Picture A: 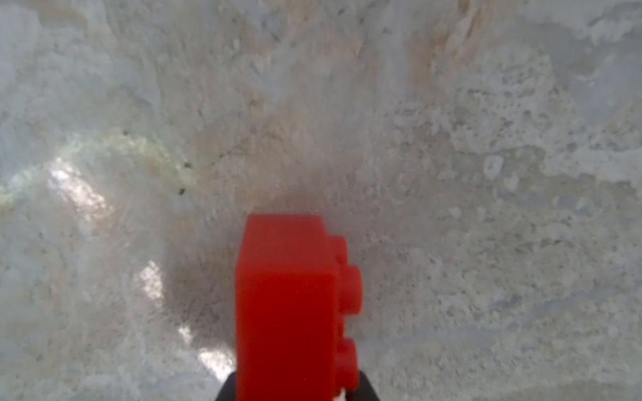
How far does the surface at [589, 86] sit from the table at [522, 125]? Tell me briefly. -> roughly 2.0 cm
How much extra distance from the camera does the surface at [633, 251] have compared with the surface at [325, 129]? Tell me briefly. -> 2.6 cm.
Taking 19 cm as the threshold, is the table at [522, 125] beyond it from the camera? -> No.
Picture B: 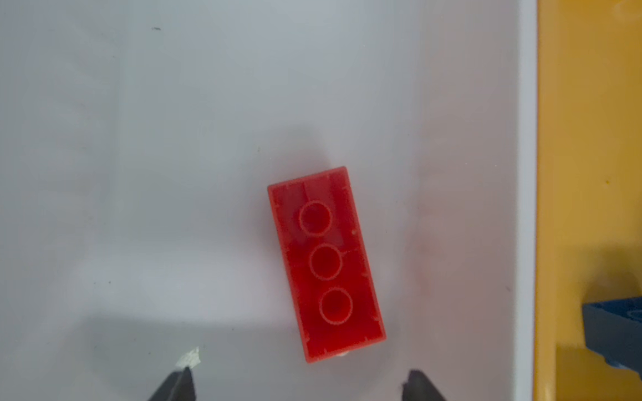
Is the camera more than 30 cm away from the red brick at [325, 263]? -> No.
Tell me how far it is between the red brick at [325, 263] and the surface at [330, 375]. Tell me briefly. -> Just about 5.1 cm.
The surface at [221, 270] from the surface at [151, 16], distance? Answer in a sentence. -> I get 10.9 cm.
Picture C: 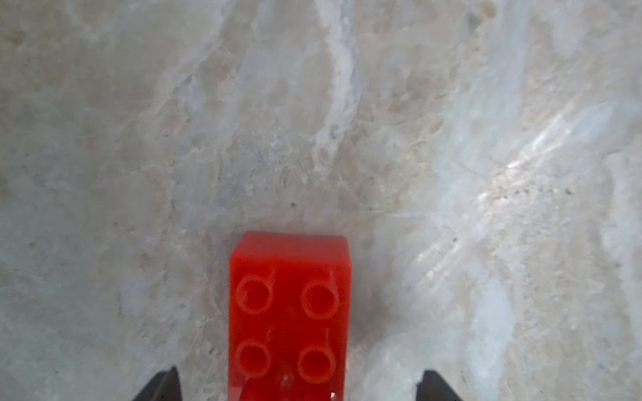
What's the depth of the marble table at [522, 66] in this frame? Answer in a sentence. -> Its depth is about 10.3 cm.
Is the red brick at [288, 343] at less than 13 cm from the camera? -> Yes.
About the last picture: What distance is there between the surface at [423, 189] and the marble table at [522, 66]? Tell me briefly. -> Close to 4.0 cm.
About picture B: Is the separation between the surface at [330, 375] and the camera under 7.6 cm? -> No.
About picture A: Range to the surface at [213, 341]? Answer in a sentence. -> The surface at [213, 341] sits about 10.4 cm away.
